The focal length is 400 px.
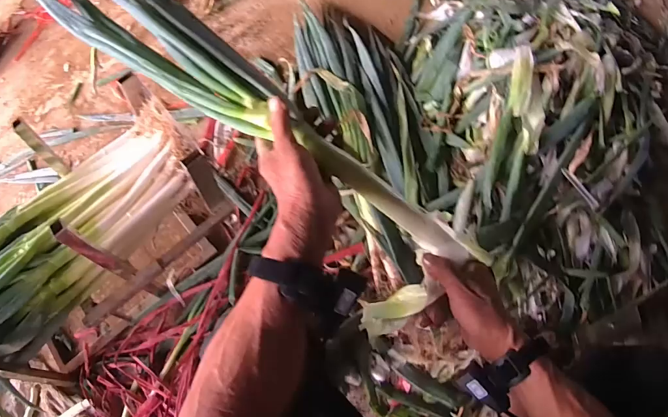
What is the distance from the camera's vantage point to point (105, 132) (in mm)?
1076

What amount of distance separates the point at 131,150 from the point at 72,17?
1.108 feet

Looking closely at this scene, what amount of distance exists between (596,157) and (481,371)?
69.0cm

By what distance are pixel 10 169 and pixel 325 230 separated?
1266 mm

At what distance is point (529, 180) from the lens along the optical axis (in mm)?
850

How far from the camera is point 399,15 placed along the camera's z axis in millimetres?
1226

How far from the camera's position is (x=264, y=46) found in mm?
1189

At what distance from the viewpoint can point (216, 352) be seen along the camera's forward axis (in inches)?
12.63

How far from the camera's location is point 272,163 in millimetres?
395

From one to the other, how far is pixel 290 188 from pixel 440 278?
0.617 feet

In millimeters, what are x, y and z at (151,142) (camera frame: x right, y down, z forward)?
(-364, -124, 733)

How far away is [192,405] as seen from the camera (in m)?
0.29

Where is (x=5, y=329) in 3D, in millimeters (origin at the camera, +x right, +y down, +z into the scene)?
(-578, 250, 517)

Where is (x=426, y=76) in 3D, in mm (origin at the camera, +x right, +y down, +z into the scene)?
(255, -352, 1025)

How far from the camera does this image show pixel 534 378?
34.3 cm

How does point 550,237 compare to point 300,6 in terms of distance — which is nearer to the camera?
point 550,237

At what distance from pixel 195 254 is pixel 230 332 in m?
0.63

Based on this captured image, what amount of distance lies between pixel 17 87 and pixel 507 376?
1.80 metres

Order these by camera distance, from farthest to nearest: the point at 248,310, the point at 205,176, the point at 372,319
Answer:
the point at 205,176, the point at 372,319, the point at 248,310

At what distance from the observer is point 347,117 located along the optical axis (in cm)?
96.5

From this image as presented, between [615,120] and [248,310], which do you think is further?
[615,120]

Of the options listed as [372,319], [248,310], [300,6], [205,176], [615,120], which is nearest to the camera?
[248,310]
